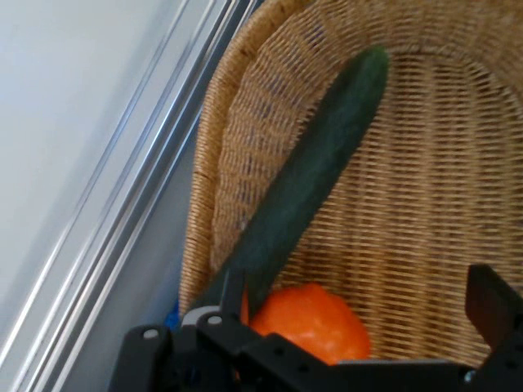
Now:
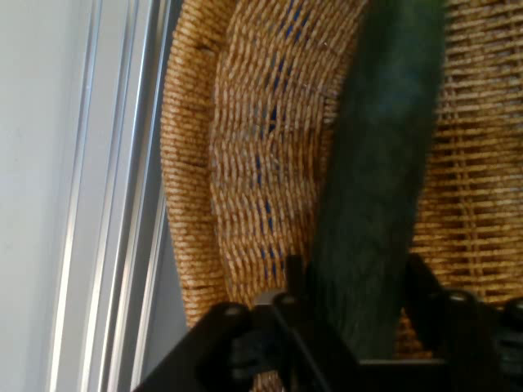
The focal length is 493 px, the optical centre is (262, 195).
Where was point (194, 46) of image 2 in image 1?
[240, 50]
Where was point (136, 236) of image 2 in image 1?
[147, 181]
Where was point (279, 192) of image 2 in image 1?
[259, 153]
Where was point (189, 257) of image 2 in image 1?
[202, 158]
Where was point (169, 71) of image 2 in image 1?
[223, 57]
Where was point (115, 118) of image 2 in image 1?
[160, 100]
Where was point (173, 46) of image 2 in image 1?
[230, 46]
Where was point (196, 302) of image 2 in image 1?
[199, 183]
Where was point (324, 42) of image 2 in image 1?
[308, 77]
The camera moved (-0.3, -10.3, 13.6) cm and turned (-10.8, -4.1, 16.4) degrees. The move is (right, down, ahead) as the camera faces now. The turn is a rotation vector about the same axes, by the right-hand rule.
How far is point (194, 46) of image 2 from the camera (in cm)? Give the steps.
Match in image 1: (240, 50)
Lens distortion: small
With the camera's turn undone = (240, 50) rotated by (10.8, 4.1, -16.4) degrees = (218, -48)
Shift in y = -48 - 46 = -94 px
Pixels from centre = -48 - 195 = -243 px
Depth = (focal length * move down - pixels from centre * move ahead) / shift = (493 * (-10.3) - (-243) * 13.6) / (-94) = (-5077.9 - (-3304.8)) / (-94) = -1773.1 / (-94) = 18.9 cm
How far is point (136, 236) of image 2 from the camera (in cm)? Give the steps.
Match in image 1: (147, 181)
Lens distortion: small
With the camera's turn undone = (147, 181) rotated by (10.8, 4.1, -16.4) degrees = (169, 117)
Shift in y = 117 - 236 = -119 px
Pixels from centre = 117 - 195 = -78 px
Depth = (focal length * move down - pixels from centre * move ahead) / shift = (493 * (-10.3) - (-78) * 13.6) / (-119) = (-5077.9 - (-1060.8)) / (-119) = -4017.1 / (-119) = 33.8 cm
